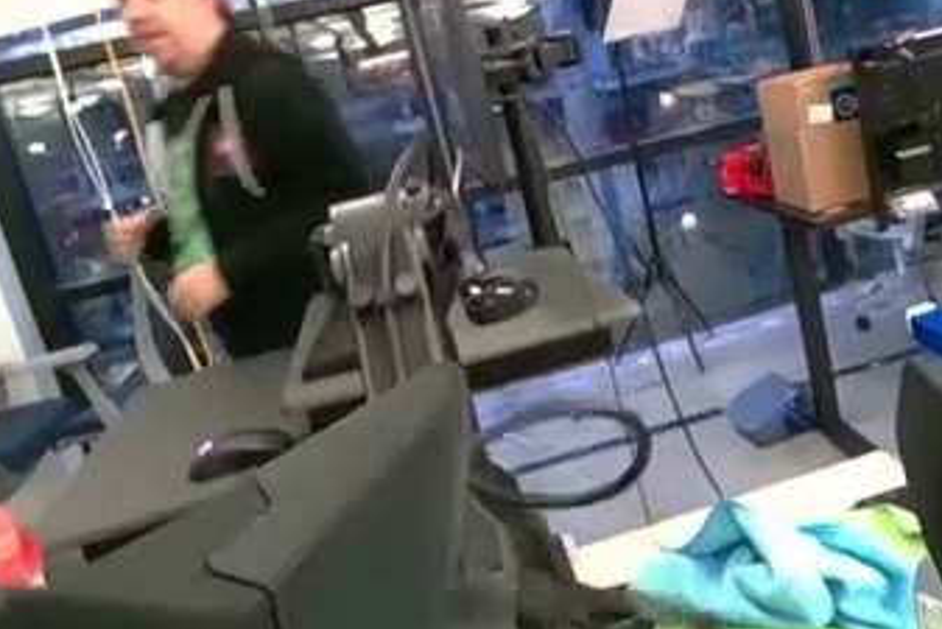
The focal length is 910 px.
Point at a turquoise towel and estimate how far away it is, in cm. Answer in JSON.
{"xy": [764, 574], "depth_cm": 65.6}
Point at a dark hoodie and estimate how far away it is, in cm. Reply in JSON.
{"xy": [278, 163], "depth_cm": 161.7}
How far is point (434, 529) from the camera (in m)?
0.092
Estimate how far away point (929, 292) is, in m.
3.681
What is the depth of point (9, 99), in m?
3.414
